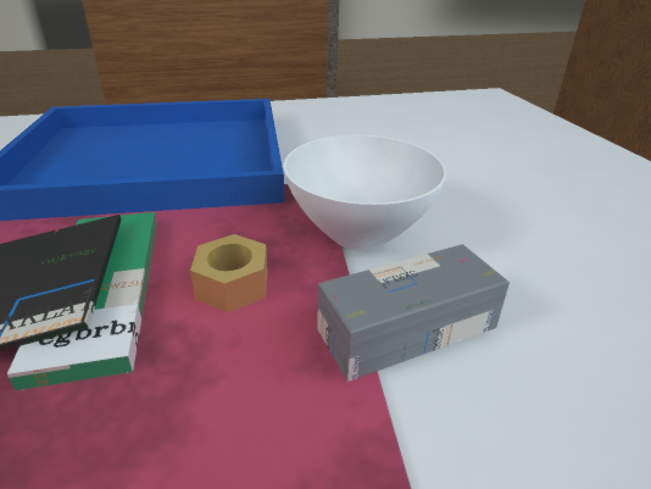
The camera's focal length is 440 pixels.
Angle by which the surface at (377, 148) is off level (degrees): 74
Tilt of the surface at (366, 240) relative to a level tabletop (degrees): 53
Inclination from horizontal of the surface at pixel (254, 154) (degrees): 0
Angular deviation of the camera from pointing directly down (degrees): 55
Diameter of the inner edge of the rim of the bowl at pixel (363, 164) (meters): 0.10
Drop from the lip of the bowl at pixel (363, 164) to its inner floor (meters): 0.05
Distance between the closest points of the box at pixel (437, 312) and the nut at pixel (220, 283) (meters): 0.04
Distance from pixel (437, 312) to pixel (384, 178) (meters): 0.13
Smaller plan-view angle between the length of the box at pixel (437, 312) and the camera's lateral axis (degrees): 24
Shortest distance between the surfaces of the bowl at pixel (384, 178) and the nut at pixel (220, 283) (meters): 0.03
